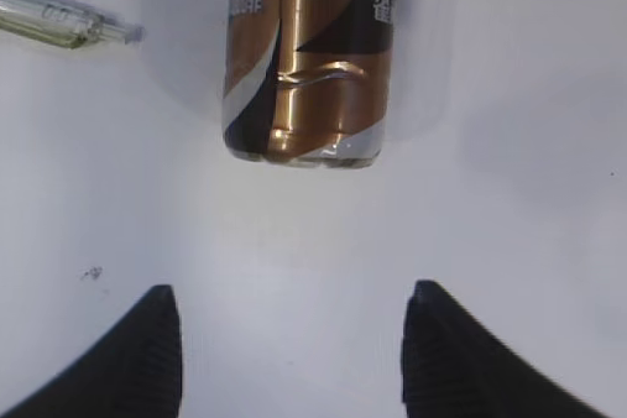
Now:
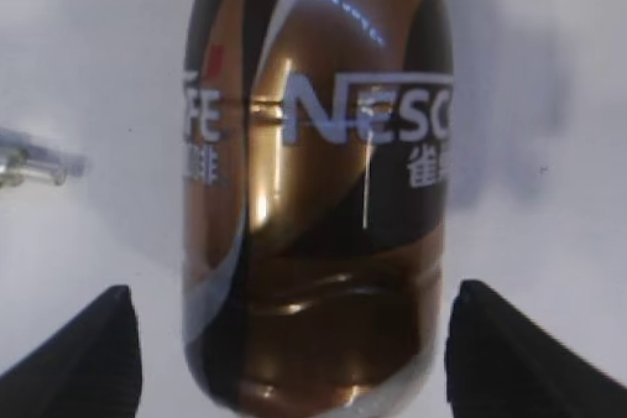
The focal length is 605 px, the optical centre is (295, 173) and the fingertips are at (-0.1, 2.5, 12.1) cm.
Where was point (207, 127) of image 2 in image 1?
out of view
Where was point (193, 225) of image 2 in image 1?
[239, 44]
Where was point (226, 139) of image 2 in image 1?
out of view
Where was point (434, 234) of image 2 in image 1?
[386, 55]
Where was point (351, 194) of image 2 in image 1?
[342, 16]
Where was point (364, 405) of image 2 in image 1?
[344, 146]
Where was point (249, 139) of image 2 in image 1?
out of view
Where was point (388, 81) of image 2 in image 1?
out of view
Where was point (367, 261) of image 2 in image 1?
[350, 58]
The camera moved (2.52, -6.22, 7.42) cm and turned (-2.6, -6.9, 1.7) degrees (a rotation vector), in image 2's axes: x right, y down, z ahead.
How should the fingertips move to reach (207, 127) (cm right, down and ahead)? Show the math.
In image 1: out of view, so can't triangulate
Depth by eye ≈ 11.7 cm
Right of the camera = (x - centre x) × depth / focal length = (207 - 295) × 11.7 / 605 = -1.7 cm
Down from the camera = (y - centre y) × depth / focal length = (127 - 173) × 11.7 / 605 = -0.9 cm
Offset = (right, down, depth) - fingertips = (-1.7, -0.9, 11.7) - (-0.1, 2.5, 12.1) = (-1.6, -3.4, -0.4) cm
Between the fingers? no
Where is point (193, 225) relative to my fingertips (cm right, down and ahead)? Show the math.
In image 1: (239, 44)
Lens distortion: small
Without the rotation = (239, 44) rotated by (2.6, 6.9, -1.7) degrees = (308, 16)
Parallax in y = 16 - 225 = -209 px
Pixels from centre = 16 - 173 = -157 px
Depth = (focal length × move down - pixels from centre × move ahead) / parallax = (605 × (-6.22) - (-157) × 7.42) / (-209) = (-3763.1 - (-1164.94)) / (-209) = -2598.16 / (-209) = 12.4 cm
Right of the camera = (x - centre x) × depth / focal length = (193 - 295) × 12.4 / 605 = -2.1 cm
Down from the camera = (y - centre y) × depth / focal length = (225 - 173) × 12.4 / 605 = 1.1 cm
Offset = (right, down, depth) - fingertips = (-2.1, 1.1, 12.4) - (-0.1, 2.5, 12.1) = (-2.0, -1.4, 0.3) cm
Between the fingers? maybe
